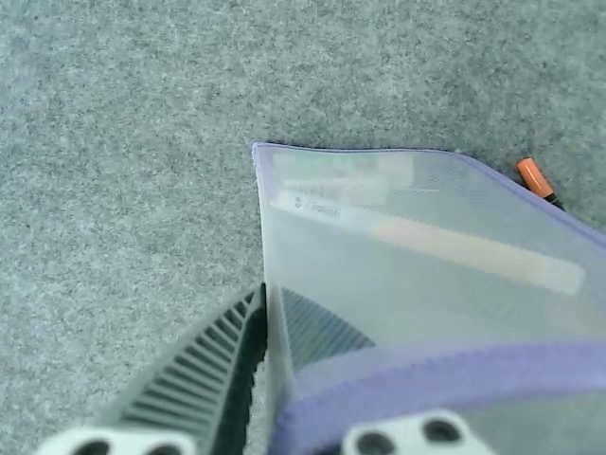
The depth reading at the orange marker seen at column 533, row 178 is 0.261 meters.
